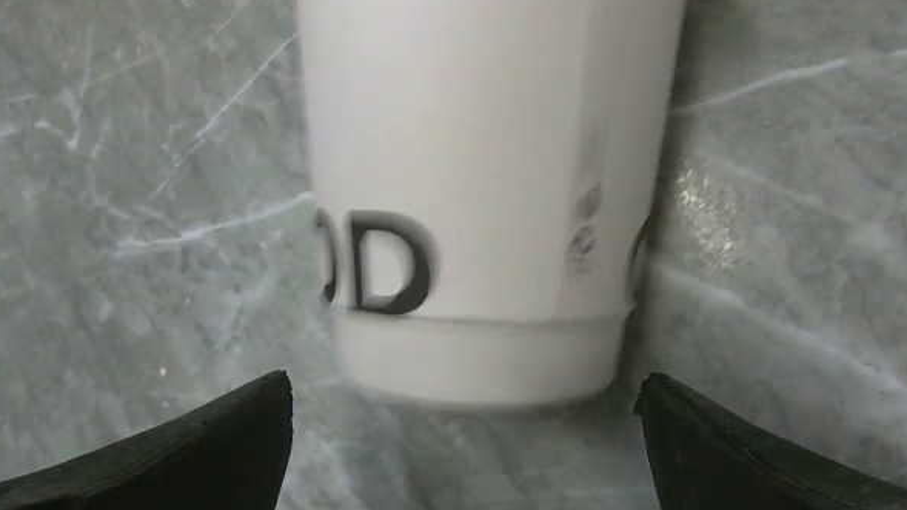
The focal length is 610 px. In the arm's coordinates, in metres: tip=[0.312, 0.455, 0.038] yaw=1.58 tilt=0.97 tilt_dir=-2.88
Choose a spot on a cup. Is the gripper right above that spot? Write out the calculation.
Cup: pixel (485, 82)
Spot straight below the gripper: (467, 386)
Error right in the picture ~ 0.022 m
Error up in the picture ~ 0.055 m
Picture right, in the arm's axes = (cos(yaw), sin(yaw)) = (cos(1.58), sin(1.58)) = (-0.009, 1.000)
Picture up, in the arm's axes = (-sin(yaw), cos(yaw)) = (-1.000, -0.009)
Move = error right * picture right + error up * picture up = 0.022 * (-0.009, 1.000) + 0.055 * (-1.000, -0.009) = (-0.055, 0.022) m
Goal = tip + move = (0.312, 0.455) + (-0.055, 0.022) = (0.257, 0.477) m
Distance to move = sqrt((-0.055)**2 + 0.022**2) = 0.059 m
Lined up (within 0.02 m)? 0.059 >= 0.02, so no
